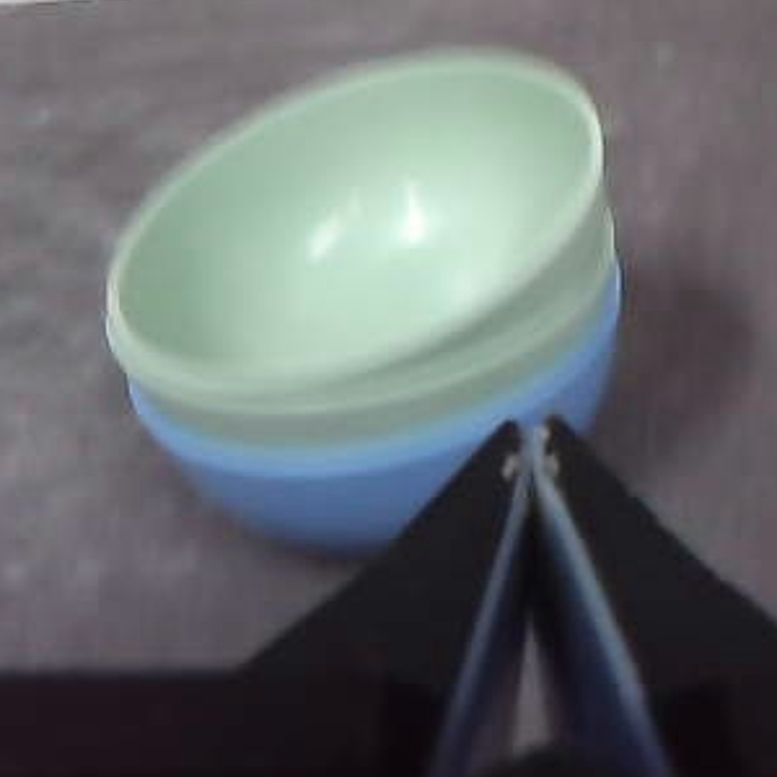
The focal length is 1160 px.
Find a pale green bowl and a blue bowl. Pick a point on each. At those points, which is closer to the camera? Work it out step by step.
Pale green bowl: pixel (405, 213), depth ≈ 36.6 cm
Blue bowl: pixel (343, 498), depth ≈ 27.5 cm
Comparison: 27.5 < 36.6
Closer: blue bowl
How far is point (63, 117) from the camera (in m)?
0.649
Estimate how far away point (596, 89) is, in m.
0.566
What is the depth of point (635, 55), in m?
0.596
